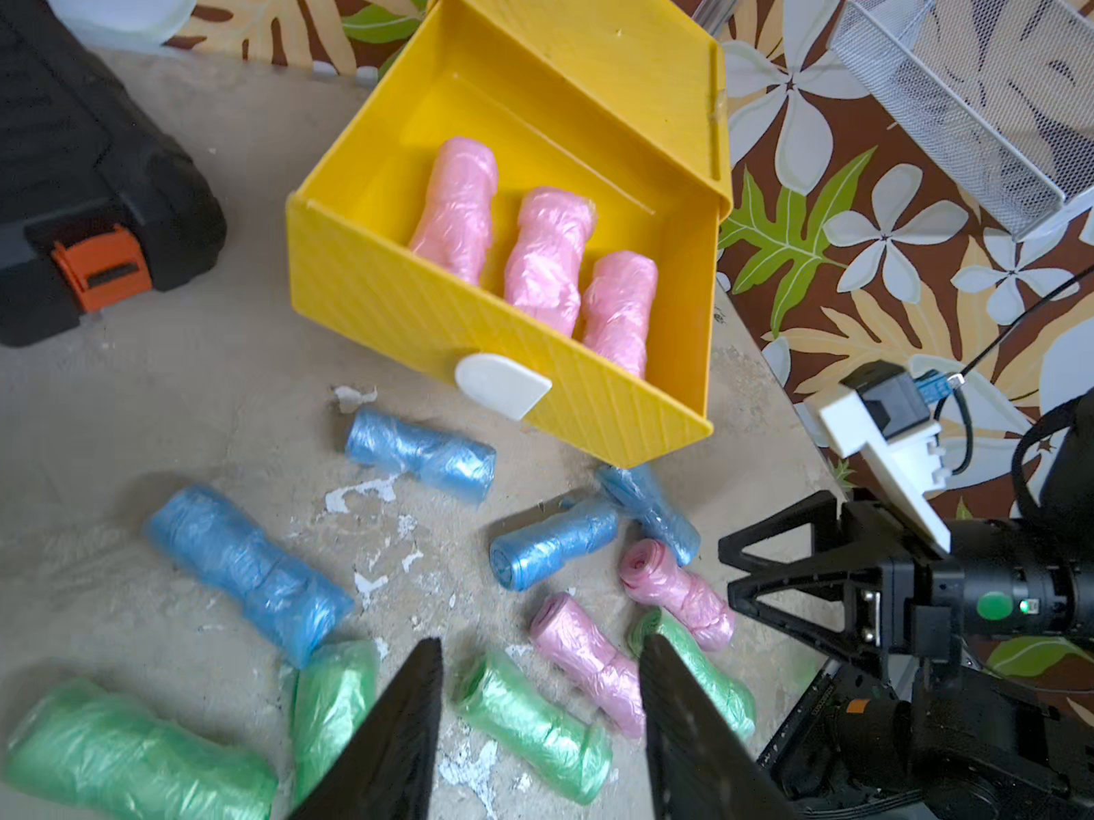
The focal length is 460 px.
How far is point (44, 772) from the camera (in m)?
0.187
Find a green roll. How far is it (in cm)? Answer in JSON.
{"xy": [536, 730], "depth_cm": 28.4}
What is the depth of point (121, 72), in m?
0.365
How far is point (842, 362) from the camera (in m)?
0.644
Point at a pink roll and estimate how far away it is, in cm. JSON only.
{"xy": [568, 639], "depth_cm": 31.7}
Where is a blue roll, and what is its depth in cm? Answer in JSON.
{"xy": [295, 605], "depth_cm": 24.7}
